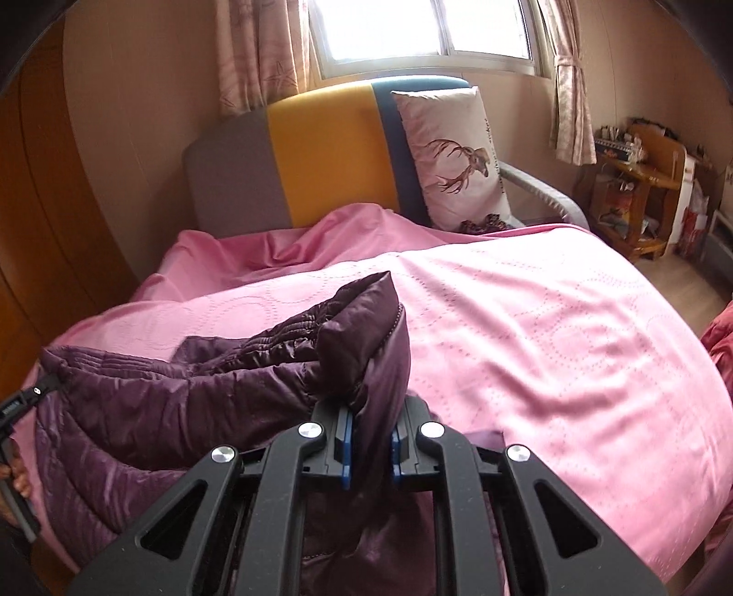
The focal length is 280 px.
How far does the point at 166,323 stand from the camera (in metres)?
0.436

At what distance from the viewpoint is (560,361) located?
0.253 meters

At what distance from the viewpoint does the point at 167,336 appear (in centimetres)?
40.6

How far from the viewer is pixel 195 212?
0.919 m

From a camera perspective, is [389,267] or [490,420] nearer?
[490,420]

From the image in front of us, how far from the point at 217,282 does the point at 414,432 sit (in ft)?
3.261

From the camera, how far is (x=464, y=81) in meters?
0.803

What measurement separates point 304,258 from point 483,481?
0.873 meters

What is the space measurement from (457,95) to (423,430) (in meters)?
1.028

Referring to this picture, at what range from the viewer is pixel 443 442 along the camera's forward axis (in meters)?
0.071

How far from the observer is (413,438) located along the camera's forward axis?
78 mm

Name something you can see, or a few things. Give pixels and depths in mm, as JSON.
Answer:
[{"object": "headboard", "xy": [320, 155], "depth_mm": 870}, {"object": "bed", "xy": [572, 348], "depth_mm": 260}, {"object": "pillow", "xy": [453, 155], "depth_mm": 782}]

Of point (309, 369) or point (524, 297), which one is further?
point (524, 297)

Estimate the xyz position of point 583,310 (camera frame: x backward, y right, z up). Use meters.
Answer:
(-0.291, 0.286, -0.006)

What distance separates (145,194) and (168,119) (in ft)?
1.370

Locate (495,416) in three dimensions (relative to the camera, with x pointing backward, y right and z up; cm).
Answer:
(-22.7, 12.0, -10.2)

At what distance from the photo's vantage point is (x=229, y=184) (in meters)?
0.886

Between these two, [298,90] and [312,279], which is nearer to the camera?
[312,279]
